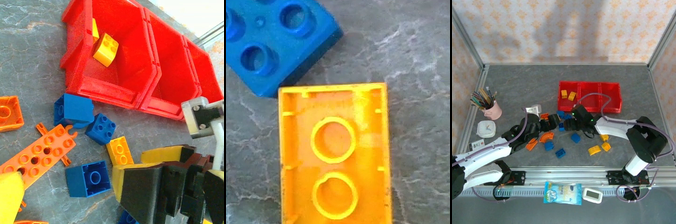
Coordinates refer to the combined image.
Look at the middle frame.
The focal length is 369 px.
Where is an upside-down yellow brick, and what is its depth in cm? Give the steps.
Location: (335, 193)
Opposite edges: (281, 202), (392, 198)
Apparent size = sqrt((392 - 281)**2 + (202 - 198)**2) = 111 px
True size ~ 3.2 cm
Depth = focal length * true size / apparent size = 369 * 3.2 / 111 = 10.6 cm
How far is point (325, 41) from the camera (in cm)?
10.9
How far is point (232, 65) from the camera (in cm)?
11.0
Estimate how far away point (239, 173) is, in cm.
12.7
